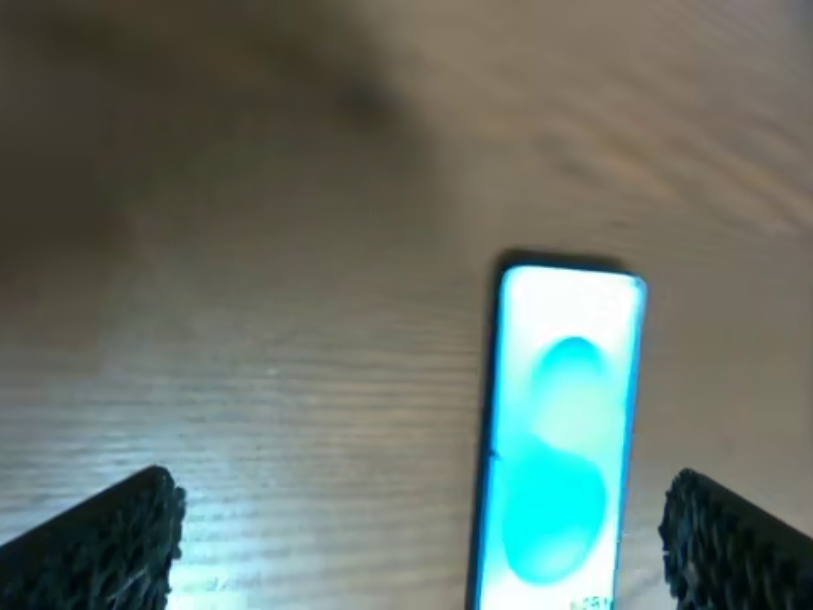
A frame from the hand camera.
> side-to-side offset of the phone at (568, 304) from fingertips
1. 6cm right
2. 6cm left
1
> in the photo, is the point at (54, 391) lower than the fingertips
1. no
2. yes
1
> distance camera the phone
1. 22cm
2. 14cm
1
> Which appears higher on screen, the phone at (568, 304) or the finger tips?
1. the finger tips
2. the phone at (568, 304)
2
